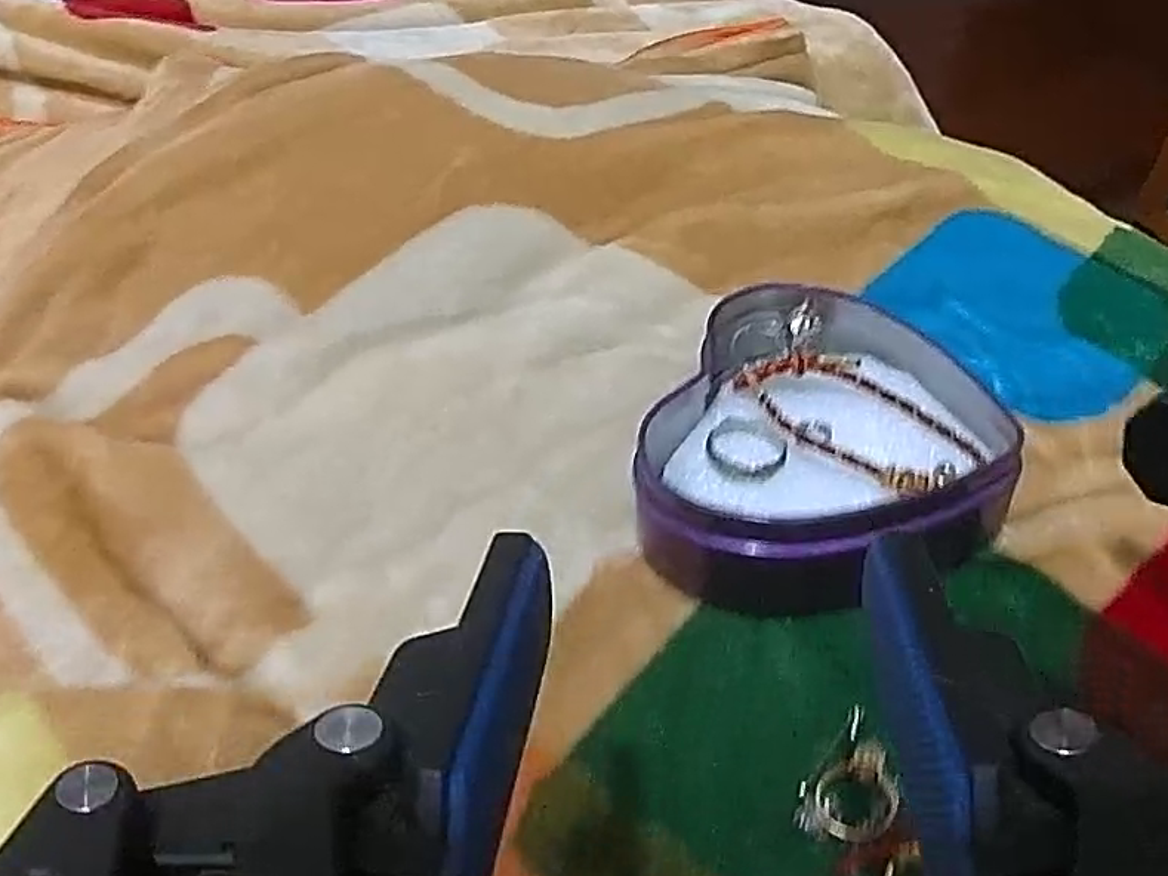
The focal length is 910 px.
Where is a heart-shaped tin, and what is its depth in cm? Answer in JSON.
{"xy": [783, 545], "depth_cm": 21.0}
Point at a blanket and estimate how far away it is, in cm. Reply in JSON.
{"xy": [147, 323], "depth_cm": 27.1}
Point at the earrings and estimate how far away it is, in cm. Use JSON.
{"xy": [865, 833], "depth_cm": 18.0}
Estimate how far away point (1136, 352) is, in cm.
30.4
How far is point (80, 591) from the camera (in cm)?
19.8
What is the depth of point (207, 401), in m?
0.26
